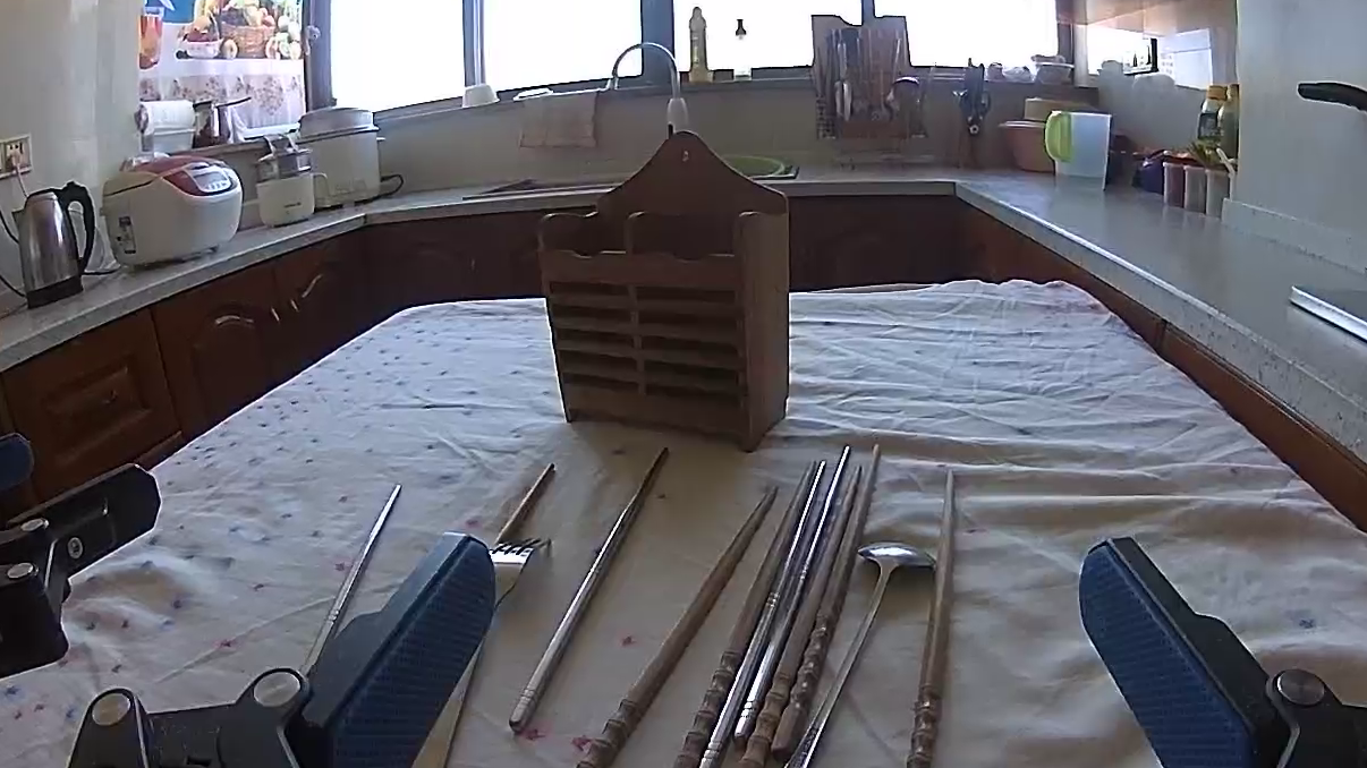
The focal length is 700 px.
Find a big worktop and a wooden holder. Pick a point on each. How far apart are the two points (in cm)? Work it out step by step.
Big worktop: pixel (998, 376), depth ≈ 50.2 cm
Wooden holder: pixel (665, 314), depth ≈ 40.6 cm
Offset in the image plane ≈ 23.1 cm
Depth offset = 50.2 - 40.6 = 9.6 cm
Straight-line distance = sqrt(offset in the image plane^2 + depth offset^2) = sqrt(23.1^2 + 9.6^2) = 25.0 cm
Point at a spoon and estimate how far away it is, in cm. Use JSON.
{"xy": [894, 556], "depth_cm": 29.4}
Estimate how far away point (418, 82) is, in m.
2.097
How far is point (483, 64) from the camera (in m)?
2.095
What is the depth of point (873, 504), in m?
0.345
